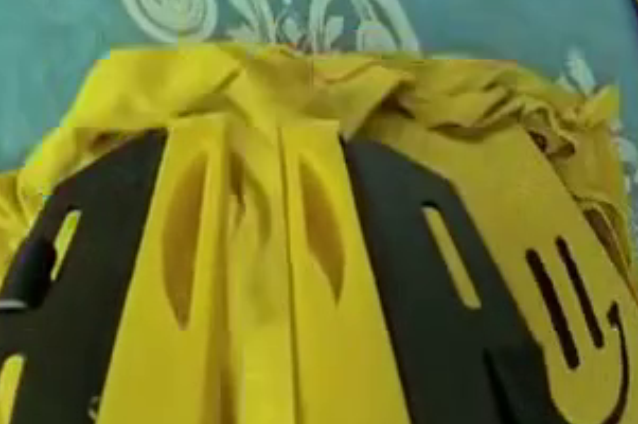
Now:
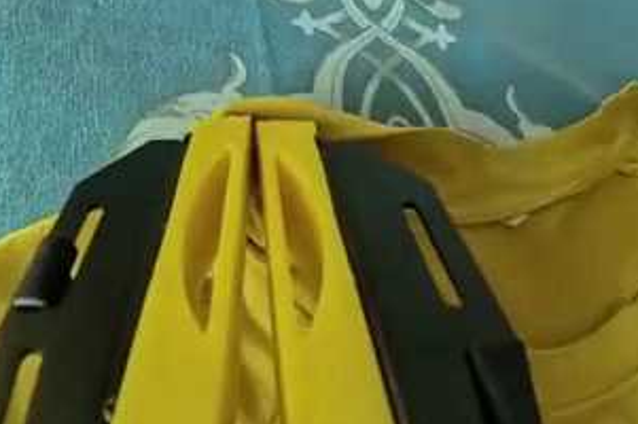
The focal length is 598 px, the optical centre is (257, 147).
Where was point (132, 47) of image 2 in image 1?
out of view
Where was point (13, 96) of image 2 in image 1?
out of view
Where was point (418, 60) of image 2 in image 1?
out of view
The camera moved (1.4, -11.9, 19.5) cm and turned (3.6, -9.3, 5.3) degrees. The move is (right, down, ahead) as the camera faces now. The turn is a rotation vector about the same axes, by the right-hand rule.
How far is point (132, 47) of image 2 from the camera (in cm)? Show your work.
In image 1: out of view, so can't triangulate
Depth ≈ 24.4 cm
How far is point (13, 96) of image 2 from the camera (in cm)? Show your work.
In image 1: out of view, so can't triangulate
Depth ≈ 21.8 cm
